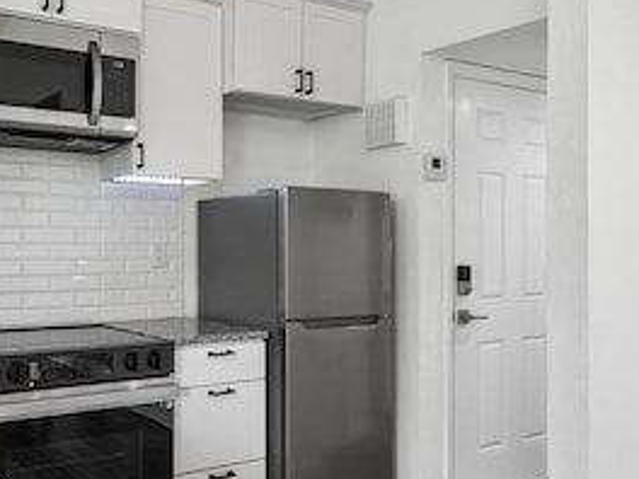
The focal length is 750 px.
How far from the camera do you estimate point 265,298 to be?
3.17m

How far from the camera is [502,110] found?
4.00 meters

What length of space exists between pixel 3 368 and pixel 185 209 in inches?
55.1

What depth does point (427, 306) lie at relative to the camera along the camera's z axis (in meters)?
3.59

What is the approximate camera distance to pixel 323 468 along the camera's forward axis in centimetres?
324

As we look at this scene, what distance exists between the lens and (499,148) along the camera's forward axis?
400 centimetres

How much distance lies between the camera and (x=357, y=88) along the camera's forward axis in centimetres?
377

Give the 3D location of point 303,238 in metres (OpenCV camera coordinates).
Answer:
(-0.08, -0.01, 3.14)

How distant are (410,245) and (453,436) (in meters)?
0.92

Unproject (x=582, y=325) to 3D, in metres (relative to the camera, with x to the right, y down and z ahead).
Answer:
(0.78, 0.26, 2.52)

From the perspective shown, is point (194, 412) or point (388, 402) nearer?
point (194, 412)

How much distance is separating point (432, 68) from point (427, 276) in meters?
0.96

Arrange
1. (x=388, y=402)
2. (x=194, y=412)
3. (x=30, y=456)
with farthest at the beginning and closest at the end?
1. (x=388, y=402)
2. (x=194, y=412)
3. (x=30, y=456)

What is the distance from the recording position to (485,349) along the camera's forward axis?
390 cm

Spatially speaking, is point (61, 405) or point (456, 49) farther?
point (456, 49)

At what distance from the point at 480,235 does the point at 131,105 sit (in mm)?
1876

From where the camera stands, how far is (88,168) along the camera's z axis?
125 inches

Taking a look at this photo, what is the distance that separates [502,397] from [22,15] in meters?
2.90

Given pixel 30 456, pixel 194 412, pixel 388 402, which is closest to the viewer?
pixel 30 456

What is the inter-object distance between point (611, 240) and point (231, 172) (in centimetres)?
178

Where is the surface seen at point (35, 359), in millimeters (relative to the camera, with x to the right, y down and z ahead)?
(-954, 405, 2378)

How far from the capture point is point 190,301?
11.6ft

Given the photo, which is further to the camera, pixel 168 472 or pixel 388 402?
pixel 388 402
